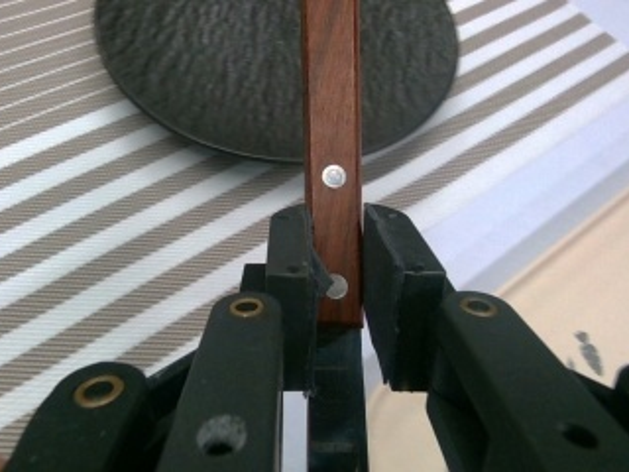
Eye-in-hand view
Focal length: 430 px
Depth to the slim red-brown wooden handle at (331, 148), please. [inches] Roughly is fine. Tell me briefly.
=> The slim red-brown wooden handle at (331, 148) appears at a camera distance of 4 inches.
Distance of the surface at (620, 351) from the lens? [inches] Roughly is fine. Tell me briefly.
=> The camera sees the surface at (620, 351) at a depth of 8 inches.
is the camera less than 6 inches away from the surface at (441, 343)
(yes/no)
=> yes
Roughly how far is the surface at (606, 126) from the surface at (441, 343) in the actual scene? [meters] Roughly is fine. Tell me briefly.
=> Between the surface at (606, 126) and the surface at (441, 343), the distance is 0.28 meters.
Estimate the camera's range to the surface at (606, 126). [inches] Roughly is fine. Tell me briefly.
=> Seen from the camera, the surface at (606, 126) lies at a depth of 11 inches.
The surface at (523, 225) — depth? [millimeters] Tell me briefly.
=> The distance between the lens and the surface at (523, 225) is 237 millimeters.
